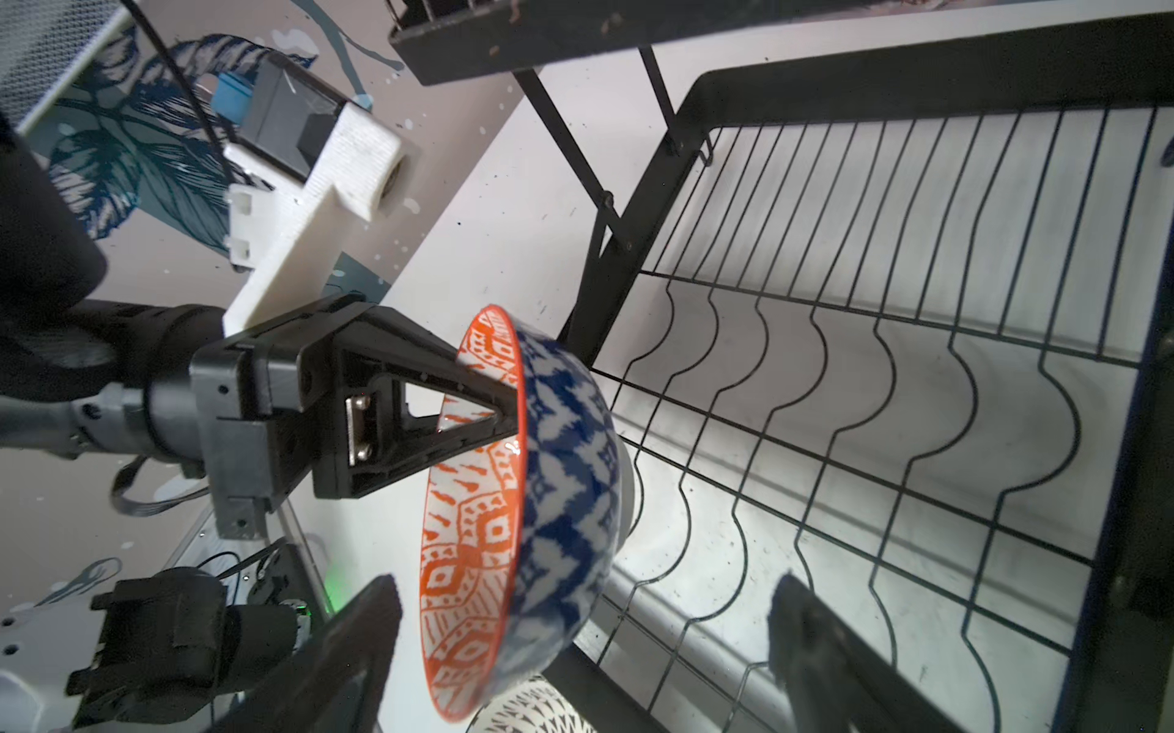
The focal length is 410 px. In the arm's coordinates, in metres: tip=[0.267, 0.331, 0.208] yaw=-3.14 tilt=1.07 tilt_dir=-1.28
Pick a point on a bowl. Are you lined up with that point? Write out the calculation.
Bowl: pixel (558, 475)
Where the gripper would land if it went straight down: (727, 608)
Offset right in the picture ≈ -0.002 m
Offset up in the picture ≈ 0.024 m
Picture right, in the arm's axes = (cos(yaw), sin(yaw)) = (cos(-3.14), sin(-3.14)) = (-1.000, -0.002)
Picture up, in the arm's axes = (-sin(yaw), cos(yaw)) = (0.002, -1.000)
Move = offset right × picture right + offset up × picture up = -0.002 × (-1.000, -0.002) + 0.024 × (0.002, -1.000) = (0.002, -0.024) m
Target = tip + move = (0.267, 0.331) + (0.002, -0.024) = (0.269, 0.307) m
Length of the move = √(0.002² + (-0.024)²) = 0.024 m
Lined up (within 0.02 m)? 0.024 ≥ 0.02, so no
